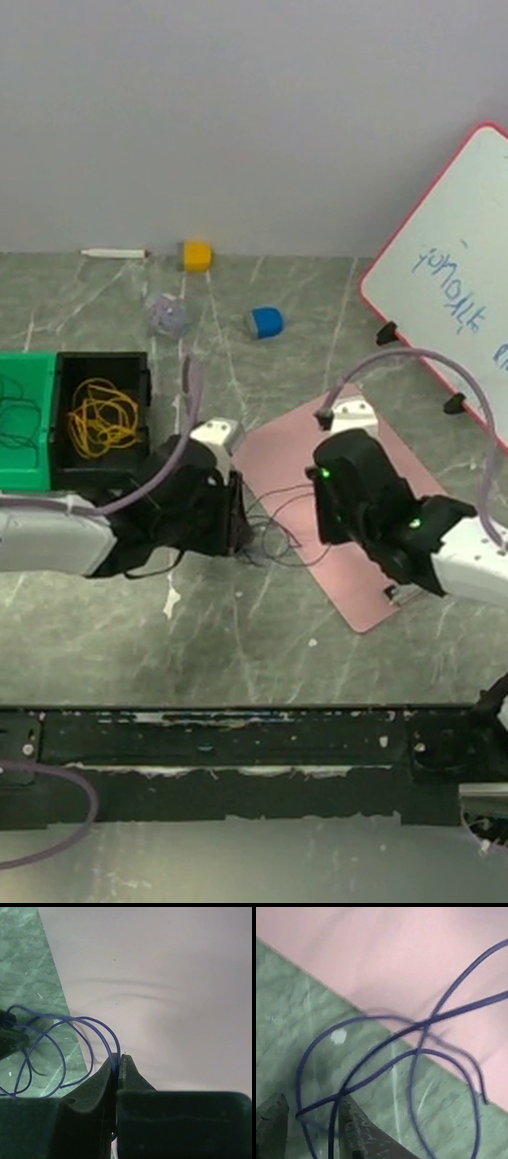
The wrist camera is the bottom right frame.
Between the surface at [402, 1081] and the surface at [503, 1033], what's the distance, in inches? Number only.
2.7

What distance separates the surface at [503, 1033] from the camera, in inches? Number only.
8.4

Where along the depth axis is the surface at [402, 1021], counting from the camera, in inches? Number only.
7.1

